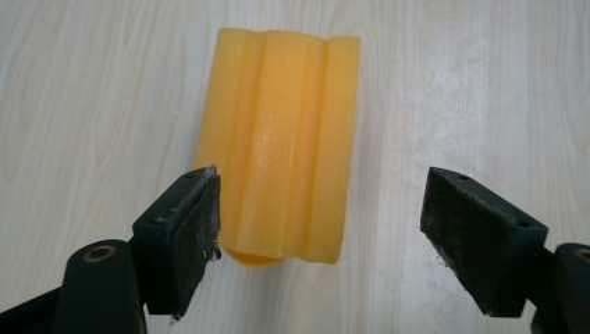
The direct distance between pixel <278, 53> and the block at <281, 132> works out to 0.040 metres.
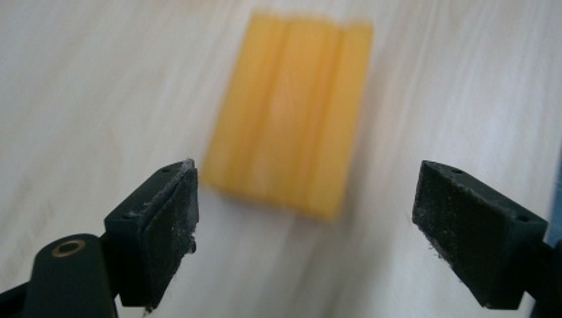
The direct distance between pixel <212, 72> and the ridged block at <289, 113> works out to 0.083 metres.
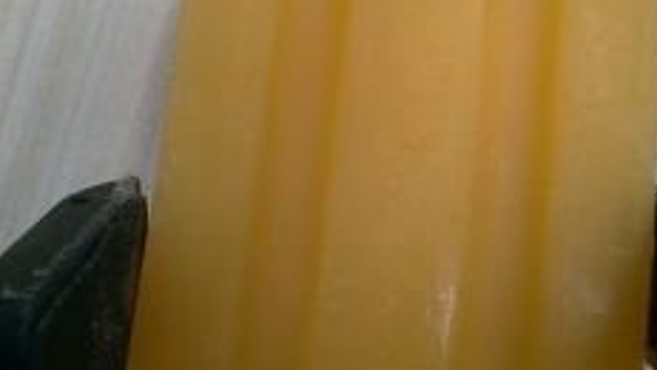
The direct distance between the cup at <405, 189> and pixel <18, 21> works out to 0.095 metres.
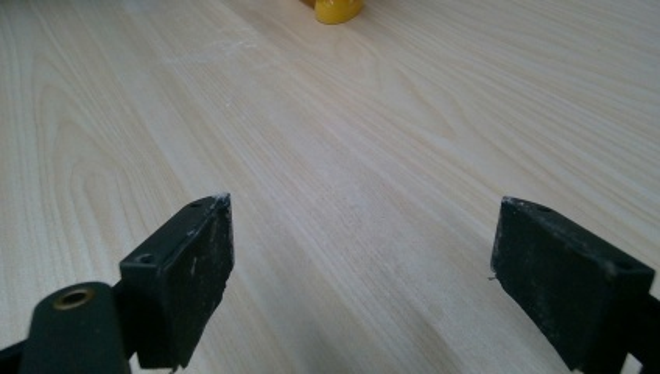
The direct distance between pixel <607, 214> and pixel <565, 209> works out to 0.018 metres.
